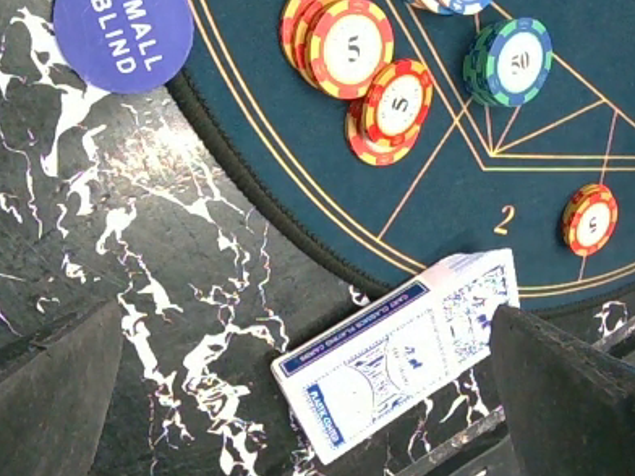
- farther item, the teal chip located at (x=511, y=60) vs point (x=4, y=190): teal chip located at (x=511, y=60)
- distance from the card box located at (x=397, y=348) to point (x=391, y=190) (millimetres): 81
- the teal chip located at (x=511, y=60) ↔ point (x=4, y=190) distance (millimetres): 222
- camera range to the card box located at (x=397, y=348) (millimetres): 323
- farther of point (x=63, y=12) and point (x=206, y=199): point (x=206, y=199)
